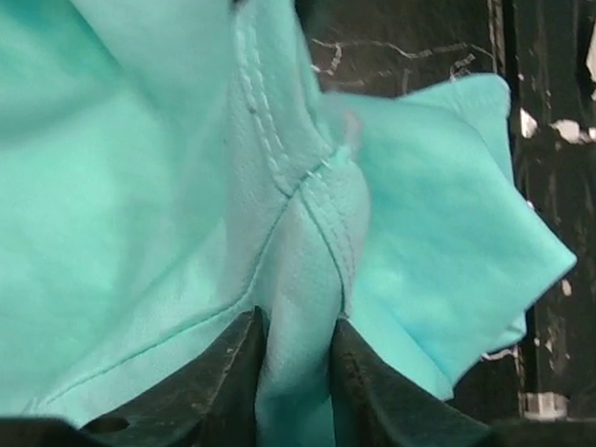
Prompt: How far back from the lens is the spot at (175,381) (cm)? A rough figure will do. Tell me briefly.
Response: I'd say 10 cm.

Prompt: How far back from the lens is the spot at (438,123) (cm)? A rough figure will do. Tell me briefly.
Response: I'd say 22 cm.

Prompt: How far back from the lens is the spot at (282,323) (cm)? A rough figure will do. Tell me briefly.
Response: I'd say 12 cm.

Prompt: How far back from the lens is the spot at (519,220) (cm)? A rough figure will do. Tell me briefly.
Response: I'd say 22 cm.

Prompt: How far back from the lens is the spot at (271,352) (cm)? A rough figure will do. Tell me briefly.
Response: I'd say 12 cm.

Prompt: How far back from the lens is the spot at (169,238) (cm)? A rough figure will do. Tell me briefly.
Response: I'd say 18 cm.

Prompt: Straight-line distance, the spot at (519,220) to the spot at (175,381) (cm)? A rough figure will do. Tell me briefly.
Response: Straight line: 17 cm.

